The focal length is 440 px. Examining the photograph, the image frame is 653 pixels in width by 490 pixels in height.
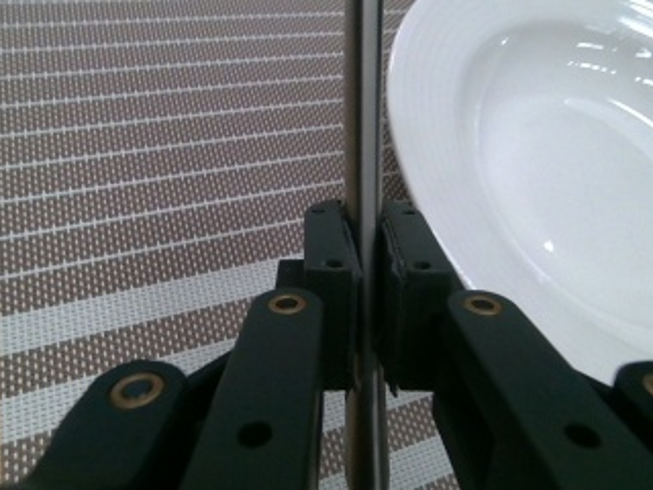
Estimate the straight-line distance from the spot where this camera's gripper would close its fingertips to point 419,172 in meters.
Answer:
0.04

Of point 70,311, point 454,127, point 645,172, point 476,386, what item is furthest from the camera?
point 645,172

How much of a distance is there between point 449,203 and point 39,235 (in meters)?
0.13

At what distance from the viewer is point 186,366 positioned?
12.9 centimetres

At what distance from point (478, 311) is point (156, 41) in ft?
0.55

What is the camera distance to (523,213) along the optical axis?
17.0 centimetres

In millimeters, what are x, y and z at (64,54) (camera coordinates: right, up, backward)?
(-99, 72, -167)

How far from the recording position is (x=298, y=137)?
172 millimetres

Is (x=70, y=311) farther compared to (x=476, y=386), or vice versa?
(x=70, y=311)

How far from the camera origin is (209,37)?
0.18 m

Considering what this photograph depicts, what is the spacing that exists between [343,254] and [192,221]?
3.23 inches

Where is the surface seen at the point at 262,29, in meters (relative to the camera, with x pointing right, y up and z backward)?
(-0.028, 0.094, -0.192)

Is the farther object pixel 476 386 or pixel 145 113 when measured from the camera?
pixel 145 113

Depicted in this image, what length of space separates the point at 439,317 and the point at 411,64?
0.11m

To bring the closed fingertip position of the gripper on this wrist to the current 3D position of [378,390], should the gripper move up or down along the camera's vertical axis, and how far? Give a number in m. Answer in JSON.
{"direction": "down", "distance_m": 0.034}

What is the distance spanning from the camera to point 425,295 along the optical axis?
0.08 m

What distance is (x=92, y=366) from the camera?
0.409 ft

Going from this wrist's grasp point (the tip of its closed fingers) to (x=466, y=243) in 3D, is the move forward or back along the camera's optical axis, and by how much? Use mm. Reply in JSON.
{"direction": "forward", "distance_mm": 19}

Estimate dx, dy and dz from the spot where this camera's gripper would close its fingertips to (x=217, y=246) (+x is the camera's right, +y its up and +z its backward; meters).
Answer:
(-0.042, -0.005, -0.039)

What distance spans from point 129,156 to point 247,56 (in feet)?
0.22

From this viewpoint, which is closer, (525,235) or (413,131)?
(413,131)

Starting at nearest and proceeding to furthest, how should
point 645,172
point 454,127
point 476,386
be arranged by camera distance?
1. point 476,386
2. point 454,127
3. point 645,172

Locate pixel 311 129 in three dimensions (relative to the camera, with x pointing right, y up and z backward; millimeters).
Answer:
(-6, 45, -175)

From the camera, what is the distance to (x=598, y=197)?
0.18 meters

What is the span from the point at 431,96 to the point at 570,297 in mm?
87

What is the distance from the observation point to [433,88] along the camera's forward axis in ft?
0.50

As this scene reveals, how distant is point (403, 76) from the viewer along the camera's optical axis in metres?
0.15
